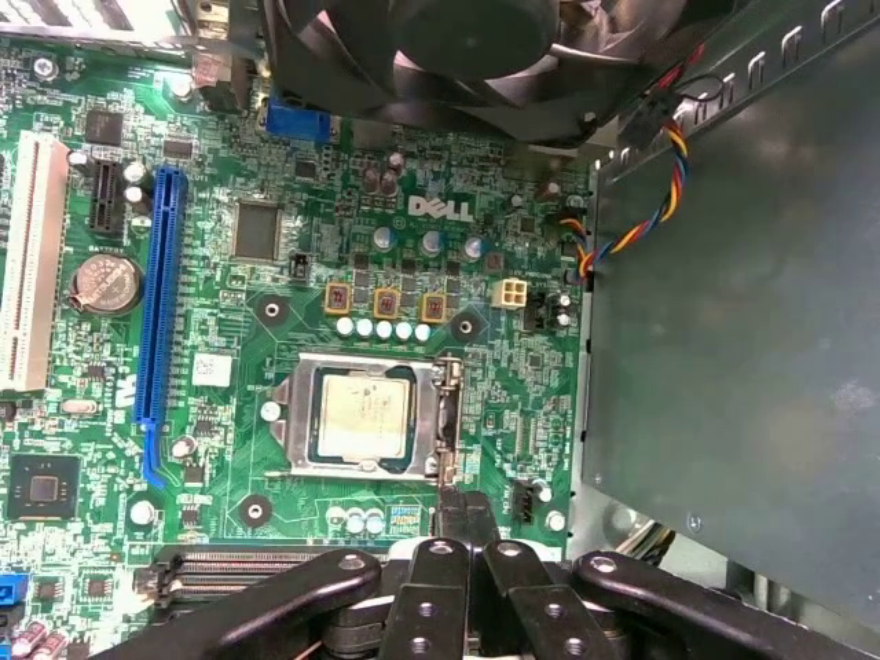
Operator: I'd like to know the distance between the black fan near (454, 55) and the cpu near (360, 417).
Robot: 12.8 centimetres
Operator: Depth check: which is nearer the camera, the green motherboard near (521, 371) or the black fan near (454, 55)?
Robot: the black fan
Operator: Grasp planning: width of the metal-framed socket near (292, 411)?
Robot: 5.8 centimetres
